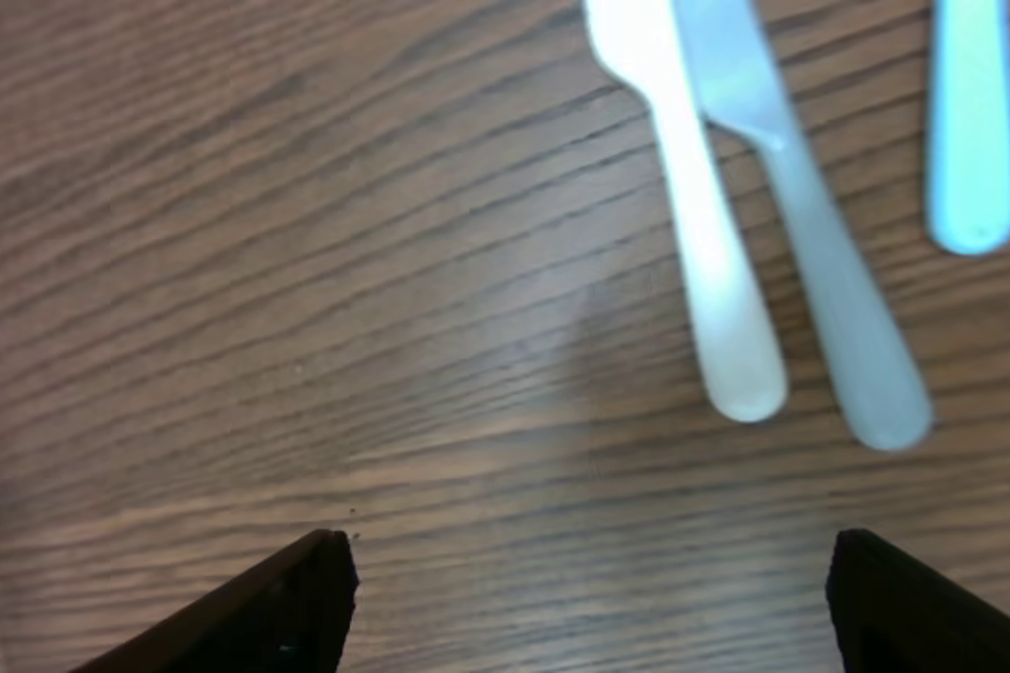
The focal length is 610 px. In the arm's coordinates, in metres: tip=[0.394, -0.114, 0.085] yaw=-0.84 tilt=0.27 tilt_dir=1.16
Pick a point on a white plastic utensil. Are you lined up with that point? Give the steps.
White plastic utensil: pixel (633, 27)
Where the gripper would land: (620, 394)
Offset right in the image ≈ 0.002 m
Offset up in the image ≈ 0.104 m
Image right, in the arm's axes = (cos(yaw), sin(yaw)) = (cos(-0.84), sin(-0.84)) = (0.667, -0.745)
Image up, in the arm's axes = (-sin(yaw), cos(yaw)) = (0.745, 0.667)
Move = offset right × image right + offset up × image up = 0.002 × (0.667, -0.745) + 0.104 × (0.745, 0.667) = (0.079, 0.068) m
Target = tip + move = (0.394, -0.114) + (0.079, 0.068) = (0.473, -0.046) m
Length of the move = √(0.079² + 0.068²) = 0.104 m
Lined up (within 0.02 m)? 0.104 ≥ 0.02, so no
